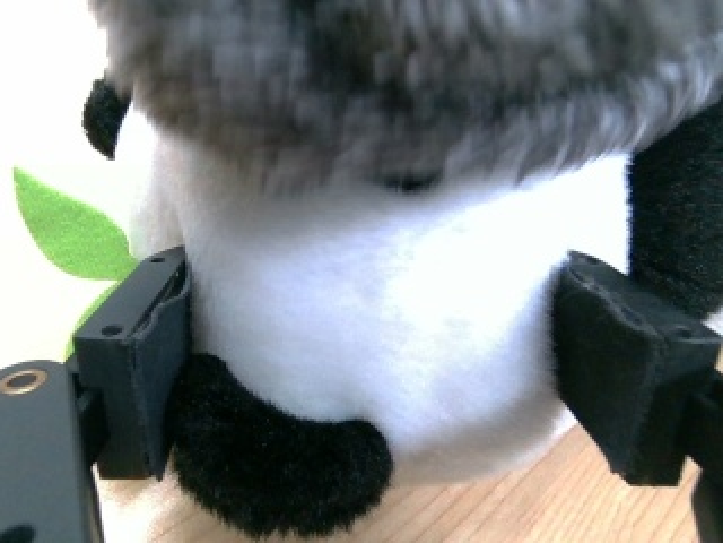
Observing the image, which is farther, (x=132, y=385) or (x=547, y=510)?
(x=547, y=510)

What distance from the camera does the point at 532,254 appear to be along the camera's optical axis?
84 mm

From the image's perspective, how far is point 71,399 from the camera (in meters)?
0.060

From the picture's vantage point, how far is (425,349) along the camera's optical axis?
0.266 ft

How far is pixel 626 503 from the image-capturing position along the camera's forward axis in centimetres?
15.3

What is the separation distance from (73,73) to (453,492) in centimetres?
24.2

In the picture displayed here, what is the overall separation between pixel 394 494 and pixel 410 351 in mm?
73

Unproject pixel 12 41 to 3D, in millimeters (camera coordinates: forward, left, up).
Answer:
(226, 173, 114)

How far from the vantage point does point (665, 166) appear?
11.0cm

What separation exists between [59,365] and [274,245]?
3.6 centimetres

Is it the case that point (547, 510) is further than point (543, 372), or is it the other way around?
point (547, 510)

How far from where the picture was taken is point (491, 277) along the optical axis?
82 millimetres

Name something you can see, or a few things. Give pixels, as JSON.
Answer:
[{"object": "green felt leaf", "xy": [68, 234]}]

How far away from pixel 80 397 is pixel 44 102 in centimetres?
19.1

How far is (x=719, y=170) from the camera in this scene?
0.356 feet

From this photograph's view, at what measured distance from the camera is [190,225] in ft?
0.284

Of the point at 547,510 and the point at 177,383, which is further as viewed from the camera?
the point at 547,510

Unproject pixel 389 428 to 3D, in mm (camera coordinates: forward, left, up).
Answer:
(83, -5, -26)
